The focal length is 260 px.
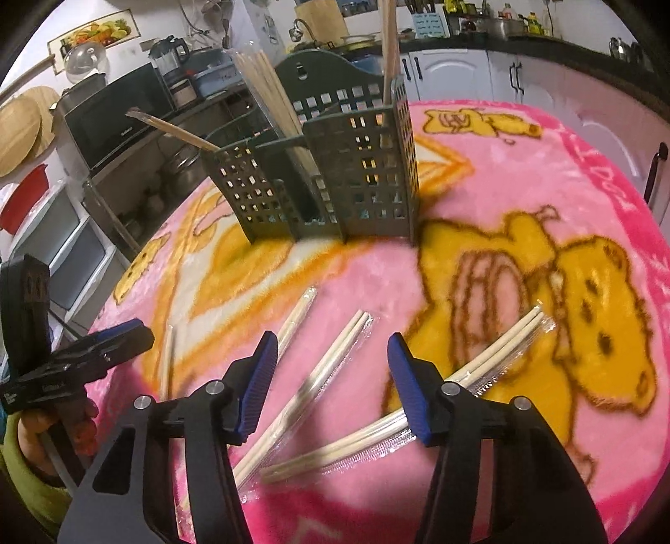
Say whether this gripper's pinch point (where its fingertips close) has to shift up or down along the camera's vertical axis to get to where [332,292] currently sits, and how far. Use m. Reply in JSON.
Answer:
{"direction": "up", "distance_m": 0.024}

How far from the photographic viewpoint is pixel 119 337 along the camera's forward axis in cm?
12.2

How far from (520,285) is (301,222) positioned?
18.5cm

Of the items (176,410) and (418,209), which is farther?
(418,209)

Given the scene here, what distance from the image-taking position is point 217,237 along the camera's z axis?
1.002 ft

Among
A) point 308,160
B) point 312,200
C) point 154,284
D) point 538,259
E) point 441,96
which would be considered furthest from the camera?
point 441,96

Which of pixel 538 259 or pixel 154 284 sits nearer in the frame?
pixel 538 259

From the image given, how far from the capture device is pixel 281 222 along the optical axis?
236 mm

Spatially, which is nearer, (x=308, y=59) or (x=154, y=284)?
(x=308, y=59)

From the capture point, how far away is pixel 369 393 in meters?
0.131

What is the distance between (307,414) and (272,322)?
7.7 cm

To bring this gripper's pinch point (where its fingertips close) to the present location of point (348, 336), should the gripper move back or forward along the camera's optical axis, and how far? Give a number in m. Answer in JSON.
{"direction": "forward", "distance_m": 0.025}

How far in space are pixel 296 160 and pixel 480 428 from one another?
0.212 meters

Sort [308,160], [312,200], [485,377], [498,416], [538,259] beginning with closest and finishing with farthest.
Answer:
[498,416]
[485,377]
[538,259]
[308,160]
[312,200]

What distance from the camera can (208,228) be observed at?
335mm

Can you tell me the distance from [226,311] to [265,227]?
92 millimetres

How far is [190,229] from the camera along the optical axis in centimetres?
36.4

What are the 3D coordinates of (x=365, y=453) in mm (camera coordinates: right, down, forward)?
(17, 92, 108)

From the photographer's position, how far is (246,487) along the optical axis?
10.6cm

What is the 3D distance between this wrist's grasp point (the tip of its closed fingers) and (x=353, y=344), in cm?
2.8

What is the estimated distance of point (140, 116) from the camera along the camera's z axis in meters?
0.141

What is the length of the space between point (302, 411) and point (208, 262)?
0.692ft

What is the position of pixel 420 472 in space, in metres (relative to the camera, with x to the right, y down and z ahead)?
(0.043, 0.097, 0.093)

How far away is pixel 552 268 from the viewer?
0.443 ft

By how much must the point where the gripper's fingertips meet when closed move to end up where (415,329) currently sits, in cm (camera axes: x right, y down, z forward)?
(4.9, -0.4, 1.9)

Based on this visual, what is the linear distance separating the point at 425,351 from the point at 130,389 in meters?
0.274

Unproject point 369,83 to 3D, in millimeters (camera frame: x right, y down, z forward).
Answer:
(30, -158, 168)
